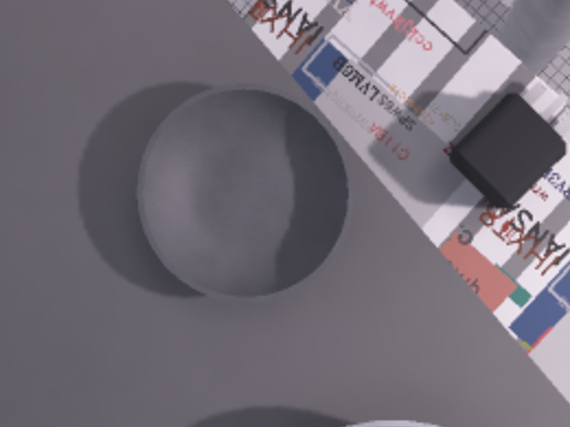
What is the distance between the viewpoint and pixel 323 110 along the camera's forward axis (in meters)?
0.406

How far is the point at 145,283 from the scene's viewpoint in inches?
16.44

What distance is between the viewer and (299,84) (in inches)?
16.07

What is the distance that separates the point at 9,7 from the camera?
0.431 m

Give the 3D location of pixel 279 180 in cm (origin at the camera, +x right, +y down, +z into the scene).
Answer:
(-0.2, -1.7, 40.3)

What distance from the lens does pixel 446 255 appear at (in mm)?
395

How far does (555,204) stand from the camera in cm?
38.7

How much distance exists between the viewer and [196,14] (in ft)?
1.364

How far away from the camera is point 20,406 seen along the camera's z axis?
0.427 meters
